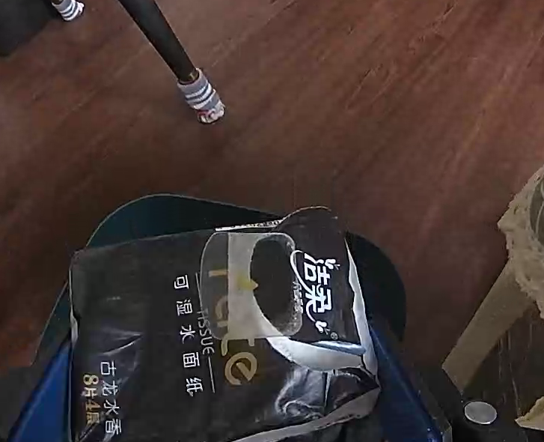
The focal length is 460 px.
Question: For point (349, 40) and point (239, 320), how much farther from the camera is the first? Reply in plain English.
Answer: Point (349, 40) is farther by 67.9cm.

Question: Estimate how far point (188, 419) lies from point (494, 125) in the physical scene. Reply in plain English.
Answer: approx 70.5cm

Question: camera to point (319, 135) distance pls
Reply in plain English.
Answer: About 68.6cm from the camera.

Question: Give the 3D distance separating point (239, 320) and point (184, 88). Reply in plain English.
Answer: Around 61.3cm, point to point.

Question: How much is the distance from point (185, 88) to point (349, 40)? Reply in plain English.
Answer: I get 32.4cm.

Question: Work out which of point (494, 125) and point (188, 419) is closer to the camera. Reply in plain English.
Answer: That's point (188, 419).

Question: What depth would a depth sensor at the camera report for point (185, 88)? Reply in plain English.
Answer: It's roughly 66.2cm from the lens.

Question: Where along the depth axis is point (184, 88), counting from the camera? Reply in plain English.
Answer: It's 66.3cm away.

